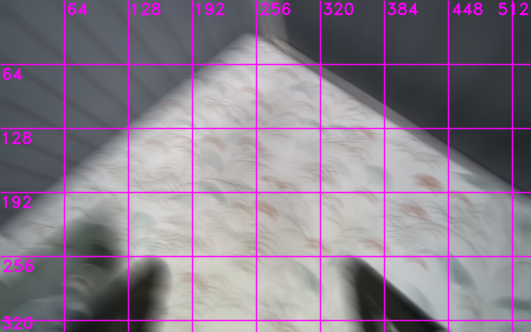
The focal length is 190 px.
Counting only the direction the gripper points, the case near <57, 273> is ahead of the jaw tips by 11.2 centimetres.
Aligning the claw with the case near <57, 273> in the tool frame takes 28.3 centimetres left and 16.7 centimetres down.
